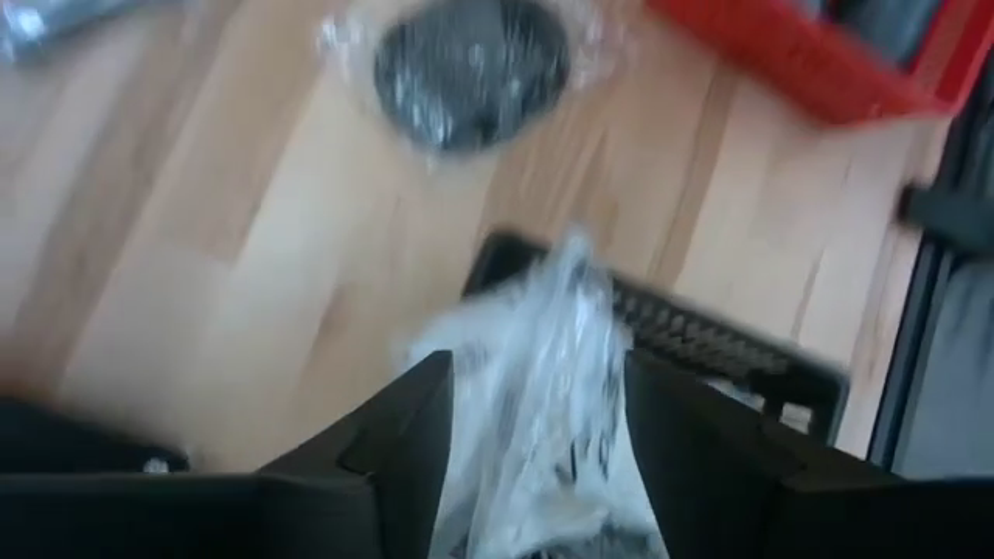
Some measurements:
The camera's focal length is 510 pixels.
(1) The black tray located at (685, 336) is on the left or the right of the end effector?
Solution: right
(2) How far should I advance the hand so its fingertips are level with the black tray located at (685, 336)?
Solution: 9 centimeters
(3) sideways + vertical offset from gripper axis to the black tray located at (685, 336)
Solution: right: 6 centimeters / down: 3 centimeters
